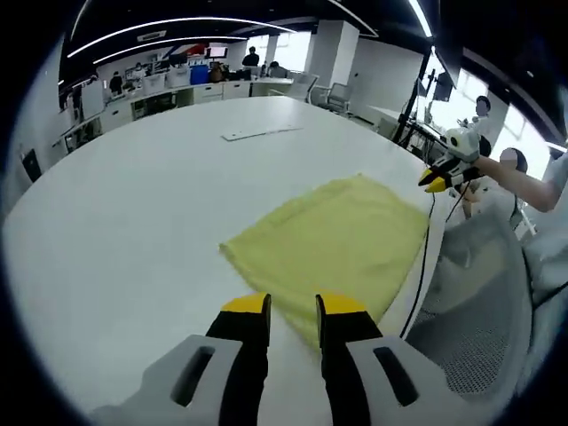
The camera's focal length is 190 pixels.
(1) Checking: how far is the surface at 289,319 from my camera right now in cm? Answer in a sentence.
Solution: That's 18.0 cm.
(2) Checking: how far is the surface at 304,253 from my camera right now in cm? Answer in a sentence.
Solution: That's 25.0 cm.
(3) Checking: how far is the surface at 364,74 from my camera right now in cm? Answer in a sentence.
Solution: That's 353.9 cm.
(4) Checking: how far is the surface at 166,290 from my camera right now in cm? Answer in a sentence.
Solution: That's 17.3 cm.
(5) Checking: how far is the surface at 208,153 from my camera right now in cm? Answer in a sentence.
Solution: That's 40.7 cm.
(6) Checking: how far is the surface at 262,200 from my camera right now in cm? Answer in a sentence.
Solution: That's 31.6 cm.
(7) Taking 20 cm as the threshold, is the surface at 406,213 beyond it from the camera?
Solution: Yes.
